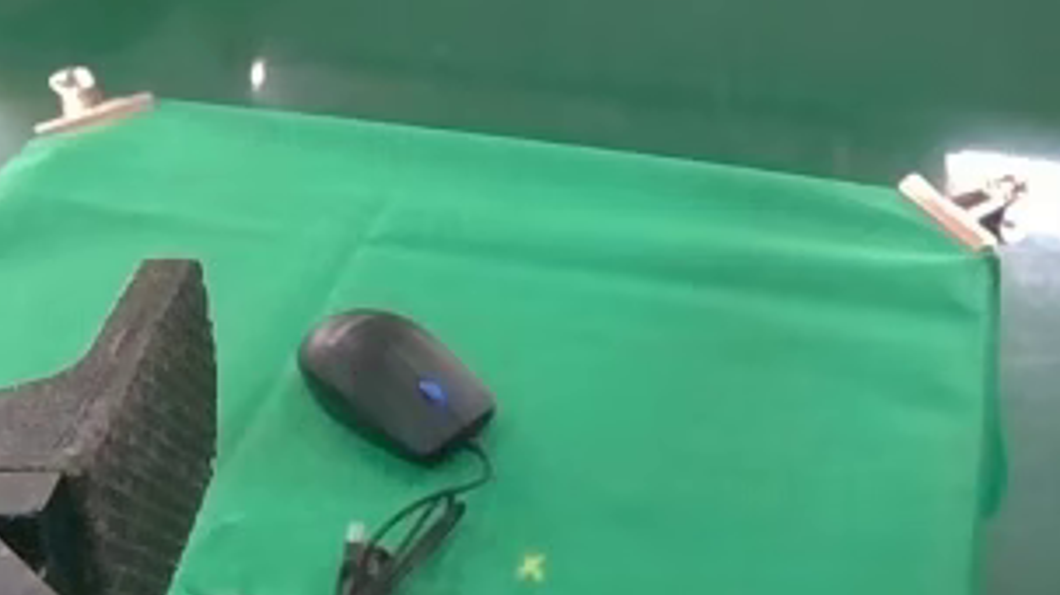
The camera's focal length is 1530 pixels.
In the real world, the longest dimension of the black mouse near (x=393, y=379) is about 93 mm.
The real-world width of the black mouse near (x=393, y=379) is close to 59 mm.
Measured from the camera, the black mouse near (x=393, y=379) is 717 mm away.
